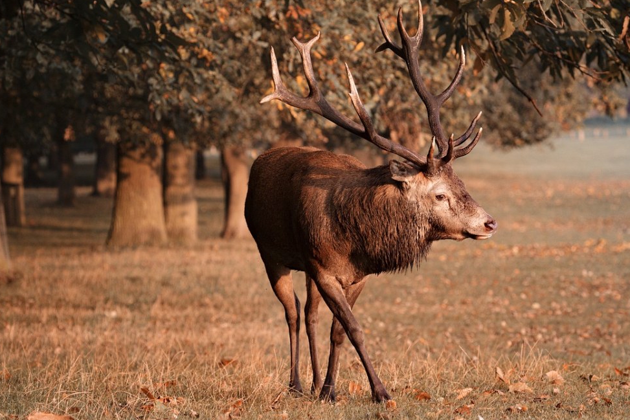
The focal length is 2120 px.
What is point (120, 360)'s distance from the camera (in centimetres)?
1963

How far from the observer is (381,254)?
49.0 ft

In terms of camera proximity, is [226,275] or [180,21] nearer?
[180,21]

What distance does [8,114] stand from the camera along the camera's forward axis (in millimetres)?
45485

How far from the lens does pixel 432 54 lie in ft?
131

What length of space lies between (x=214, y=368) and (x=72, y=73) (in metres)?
12.5

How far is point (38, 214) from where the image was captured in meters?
73.9

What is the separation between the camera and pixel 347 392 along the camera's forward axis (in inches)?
646

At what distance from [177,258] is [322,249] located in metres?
30.7

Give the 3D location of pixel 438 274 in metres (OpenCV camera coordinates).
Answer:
(2.53, 1.33, 43.41)

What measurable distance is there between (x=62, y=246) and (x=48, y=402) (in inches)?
1556

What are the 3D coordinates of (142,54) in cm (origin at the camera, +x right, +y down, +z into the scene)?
(-193, -174, 2371)

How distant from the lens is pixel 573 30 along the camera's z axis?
19256 mm

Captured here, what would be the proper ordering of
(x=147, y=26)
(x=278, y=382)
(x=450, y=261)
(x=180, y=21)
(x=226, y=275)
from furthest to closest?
(x=450, y=261) > (x=226, y=275) > (x=180, y=21) > (x=147, y=26) > (x=278, y=382)

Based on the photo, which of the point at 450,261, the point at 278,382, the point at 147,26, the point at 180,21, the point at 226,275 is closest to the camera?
the point at 278,382

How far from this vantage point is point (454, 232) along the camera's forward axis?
14615 millimetres

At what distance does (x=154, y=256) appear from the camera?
45730 mm

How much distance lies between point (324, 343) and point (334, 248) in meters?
12.2

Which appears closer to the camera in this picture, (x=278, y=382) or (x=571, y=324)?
(x=278, y=382)

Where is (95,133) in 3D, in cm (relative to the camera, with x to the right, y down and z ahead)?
(-627, -218, 6058)

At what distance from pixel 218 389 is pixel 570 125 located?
184 ft

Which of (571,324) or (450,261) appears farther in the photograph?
(450,261)

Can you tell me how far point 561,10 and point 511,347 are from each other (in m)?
8.08
